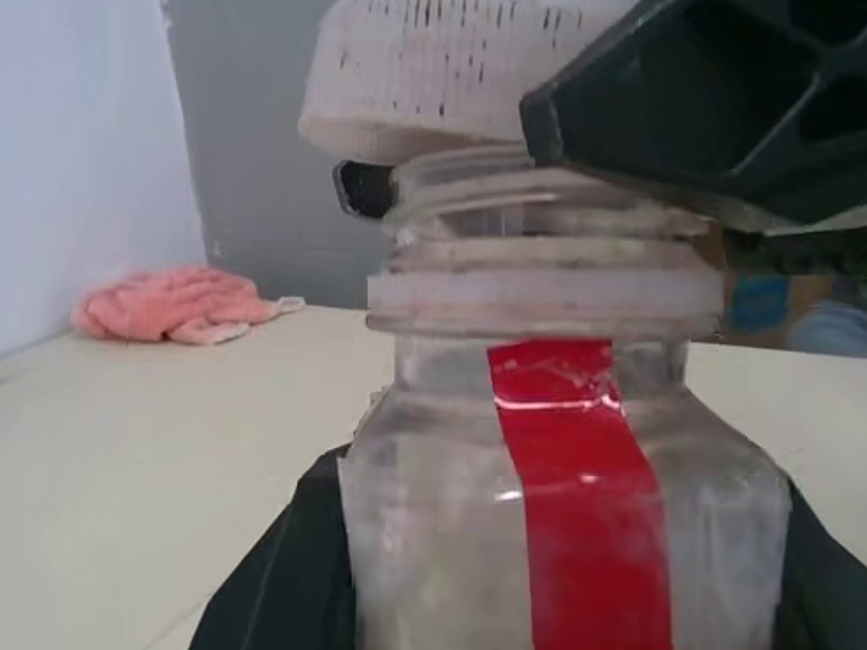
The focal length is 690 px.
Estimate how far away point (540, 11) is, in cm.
6.4
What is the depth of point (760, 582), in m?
0.062
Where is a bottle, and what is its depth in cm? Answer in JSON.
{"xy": [558, 548], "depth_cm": 5.9}
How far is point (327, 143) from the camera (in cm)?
7.5
